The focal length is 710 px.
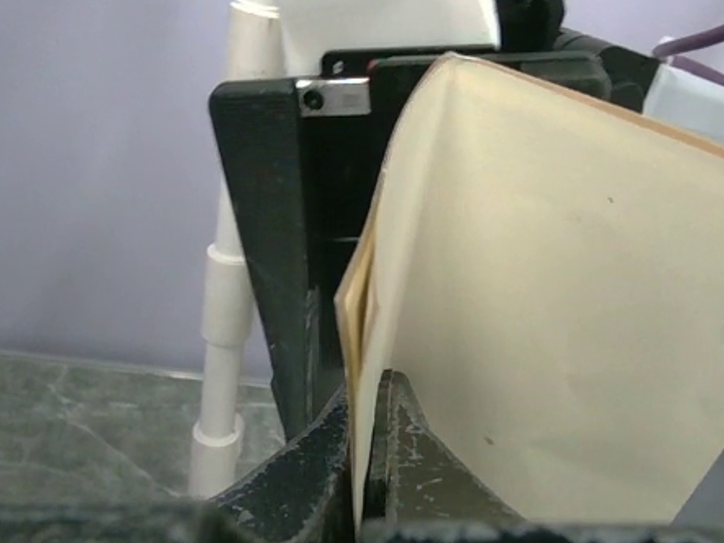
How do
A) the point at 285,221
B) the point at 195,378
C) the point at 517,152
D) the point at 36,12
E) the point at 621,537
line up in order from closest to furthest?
the point at 621,537
the point at 517,152
the point at 285,221
the point at 36,12
the point at 195,378

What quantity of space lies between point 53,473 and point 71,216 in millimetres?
285

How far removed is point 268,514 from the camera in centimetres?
7.4

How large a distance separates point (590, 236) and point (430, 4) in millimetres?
84

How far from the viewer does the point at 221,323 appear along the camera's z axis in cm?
46.6

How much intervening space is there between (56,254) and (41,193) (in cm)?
7.4

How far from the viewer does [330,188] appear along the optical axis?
190mm

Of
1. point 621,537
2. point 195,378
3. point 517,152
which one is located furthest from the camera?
point 195,378

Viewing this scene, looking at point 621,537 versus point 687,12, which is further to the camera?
point 687,12

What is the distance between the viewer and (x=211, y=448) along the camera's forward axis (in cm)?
51.7

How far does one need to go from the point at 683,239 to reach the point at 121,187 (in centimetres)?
75.1

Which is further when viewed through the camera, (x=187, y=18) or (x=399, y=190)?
(x=187, y=18)

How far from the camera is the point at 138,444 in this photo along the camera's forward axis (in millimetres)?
746

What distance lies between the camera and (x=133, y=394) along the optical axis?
814 millimetres

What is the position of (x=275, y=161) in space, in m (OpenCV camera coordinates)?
(-0.021, -0.027, 0.176)

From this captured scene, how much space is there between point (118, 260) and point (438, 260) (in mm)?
765

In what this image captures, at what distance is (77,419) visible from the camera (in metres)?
0.766

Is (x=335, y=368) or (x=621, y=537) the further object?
(x=335, y=368)

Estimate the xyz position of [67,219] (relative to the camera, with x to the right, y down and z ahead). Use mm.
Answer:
(-329, -57, 818)

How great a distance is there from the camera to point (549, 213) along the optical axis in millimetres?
131

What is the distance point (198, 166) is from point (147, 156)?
0.054 metres

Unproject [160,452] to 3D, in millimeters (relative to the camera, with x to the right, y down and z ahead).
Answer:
(-207, 188, 741)

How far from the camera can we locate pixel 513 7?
10.24 inches
